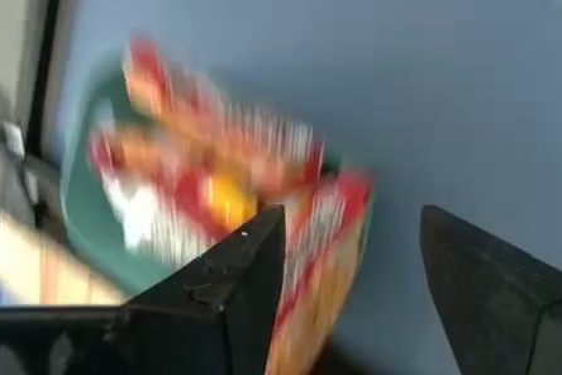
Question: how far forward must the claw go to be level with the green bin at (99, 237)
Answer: About 15.0 cm.

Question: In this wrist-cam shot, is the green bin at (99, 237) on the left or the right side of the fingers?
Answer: left

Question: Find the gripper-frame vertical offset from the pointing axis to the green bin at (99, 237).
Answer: 9.9 cm down.

